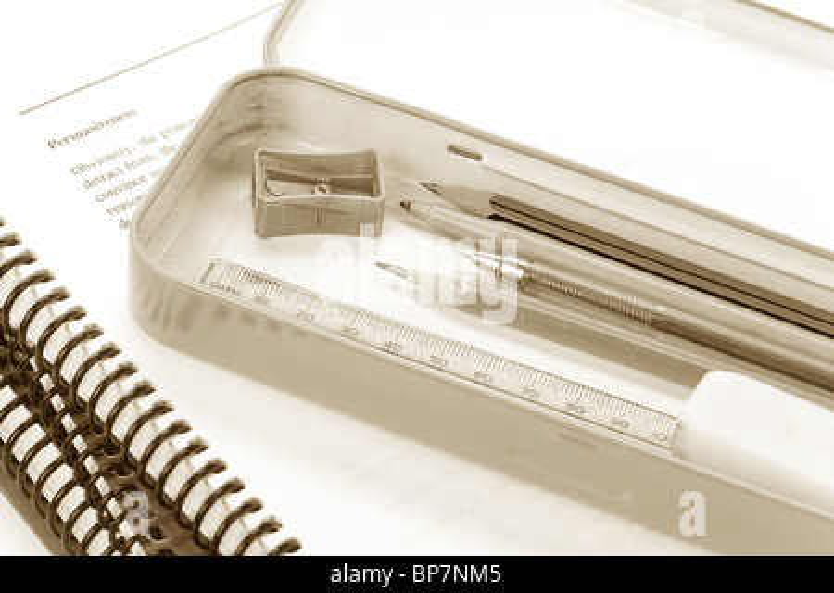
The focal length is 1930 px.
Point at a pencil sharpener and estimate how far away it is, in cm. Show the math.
Pixel: (317, 193)
Edge pixels: (252, 193), (384, 193)
Apparent size = 384 - 252 = 132 px
Actual size ≈ 2.6 cm
Distance from the camera = focal length · actual size / apparent size = 1930 · 2.6 / 132 = 38.0 cm
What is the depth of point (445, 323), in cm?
36.4
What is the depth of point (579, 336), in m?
0.36
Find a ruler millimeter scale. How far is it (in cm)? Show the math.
Pixel: (440, 354)
Edge pixels: (206, 273), (673, 432)
Apparent size = √((673 - 206)² + (432 - 273)²) = 493 px
Actual size ≈ 9.1 cm
Distance from the camera = focal length · actual size / apparent size = 1930 · 9.1 / 493 = 35.6 cm
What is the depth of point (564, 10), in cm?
42.6
